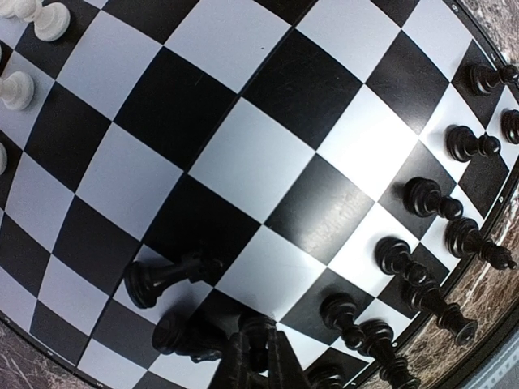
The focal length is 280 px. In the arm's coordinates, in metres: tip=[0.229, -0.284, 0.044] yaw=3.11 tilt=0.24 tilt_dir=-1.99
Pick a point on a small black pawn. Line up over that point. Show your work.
Small black pawn: pixel (462, 143)
Spot straight below the gripper: (259, 343)
Gap right in the image ~ 0.086 m
Gap up in the image ~ 0.072 m
Image right, in the arm's axes = (cos(yaw), sin(yaw)) = (cos(3.11), sin(3.11)) = (-1.000, 0.032)
Image up, in the arm's axes = (-sin(yaw), cos(yaw)) = (-0.032, -1.000)
Move = gap right * image right + gap up * image up = 0.086 * (-1.000, 0.032) + 0.072 * (-0.032, -1.000) = (-0.088, -0.069) m
New position = tip + move = (0.229, -0.284) + (-0.088, -0.069) = (0.141, -0.353) m
Distance to move = sqrt((-0.088)**2 + (-0.069)**2) = 0.112 m
Lined up before the move (within 0.02 m)? 0.112 >= 0.02, so no
